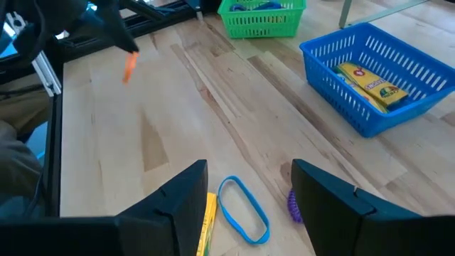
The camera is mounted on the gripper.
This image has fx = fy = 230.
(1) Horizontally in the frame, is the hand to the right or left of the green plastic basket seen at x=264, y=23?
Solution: left
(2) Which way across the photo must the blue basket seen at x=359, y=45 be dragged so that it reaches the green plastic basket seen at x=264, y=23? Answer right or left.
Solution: left
